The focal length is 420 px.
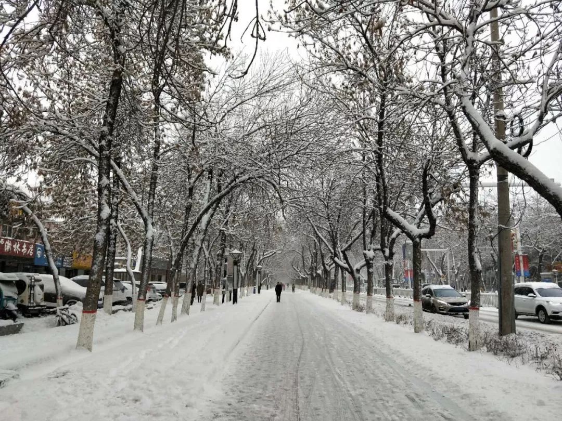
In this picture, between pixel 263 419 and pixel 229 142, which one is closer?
pixel 263 419

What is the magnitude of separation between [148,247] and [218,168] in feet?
14.2

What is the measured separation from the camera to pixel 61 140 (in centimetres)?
1230

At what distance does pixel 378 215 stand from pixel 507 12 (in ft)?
54.5

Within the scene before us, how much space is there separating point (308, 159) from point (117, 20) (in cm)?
831

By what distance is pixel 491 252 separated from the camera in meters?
38.9

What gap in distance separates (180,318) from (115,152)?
8.78 metres

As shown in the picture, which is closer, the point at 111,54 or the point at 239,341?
the point at 111,54

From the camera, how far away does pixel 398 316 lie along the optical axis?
1789 centimetres

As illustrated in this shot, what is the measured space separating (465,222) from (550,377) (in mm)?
4680

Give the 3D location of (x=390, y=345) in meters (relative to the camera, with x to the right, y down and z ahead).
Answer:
(2.85, 3.51, 11.01)

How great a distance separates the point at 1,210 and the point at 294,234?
1184 inches

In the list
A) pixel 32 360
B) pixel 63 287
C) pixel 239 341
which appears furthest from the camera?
pixel 63 287

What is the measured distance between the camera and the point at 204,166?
586 inches

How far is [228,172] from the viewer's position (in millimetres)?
19906

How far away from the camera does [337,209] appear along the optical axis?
1018 inches

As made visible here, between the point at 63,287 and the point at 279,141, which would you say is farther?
the point at 63,287

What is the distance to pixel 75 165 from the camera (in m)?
14.4

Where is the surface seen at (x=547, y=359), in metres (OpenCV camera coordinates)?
(5.64, 3.17, 8.97)

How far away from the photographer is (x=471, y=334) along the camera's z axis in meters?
10.1

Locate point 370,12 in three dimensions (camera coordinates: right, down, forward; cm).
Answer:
(151, -334, 712)

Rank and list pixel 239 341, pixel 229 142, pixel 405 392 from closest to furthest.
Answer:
pixel 405 392 → pixel 239 341 → pixel 229 142

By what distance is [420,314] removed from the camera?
45.1ft
